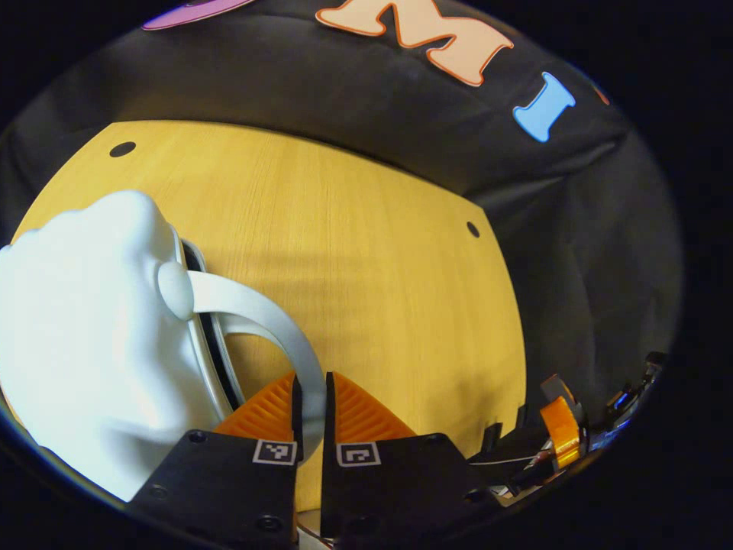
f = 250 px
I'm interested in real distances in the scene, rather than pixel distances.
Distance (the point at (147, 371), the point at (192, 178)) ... 14.8 inches
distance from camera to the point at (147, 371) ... 2.7 inches
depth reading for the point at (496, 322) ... 21.7 inches
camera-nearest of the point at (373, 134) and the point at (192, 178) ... The point at (192, 178)
